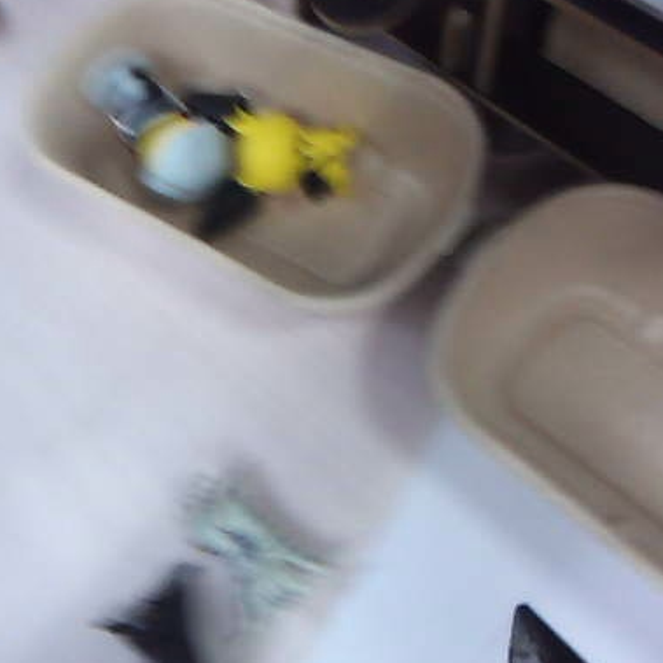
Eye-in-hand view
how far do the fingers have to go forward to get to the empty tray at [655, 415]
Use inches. Approx. 6.8 inches.
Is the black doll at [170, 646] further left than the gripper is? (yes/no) Yes.
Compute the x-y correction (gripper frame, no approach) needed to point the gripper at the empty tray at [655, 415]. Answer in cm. Right by 14.4 centimetres; down by 10.7 centimetres.
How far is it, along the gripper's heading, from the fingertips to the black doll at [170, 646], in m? Approx. 0.112 metres.
